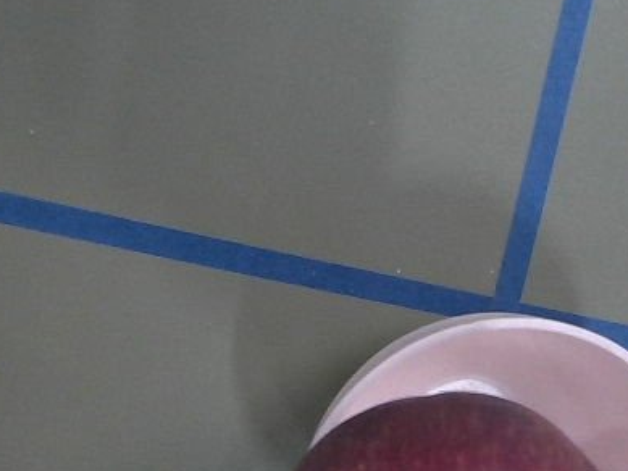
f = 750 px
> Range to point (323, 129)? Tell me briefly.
About 25 centimeters.
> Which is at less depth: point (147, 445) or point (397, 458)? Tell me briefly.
I'd say point (397, 458).
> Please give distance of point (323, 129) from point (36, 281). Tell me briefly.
My estimate is 10 centimeters.
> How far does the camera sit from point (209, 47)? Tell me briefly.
The depth is 24 centimeters.
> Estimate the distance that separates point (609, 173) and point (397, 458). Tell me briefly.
15 centimeters
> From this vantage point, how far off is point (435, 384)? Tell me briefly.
I'd estimate 24 centimeters.
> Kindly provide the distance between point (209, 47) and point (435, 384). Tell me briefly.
The distance is about 13 centimeters.
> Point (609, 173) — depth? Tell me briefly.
I'd say 25 centimeters.
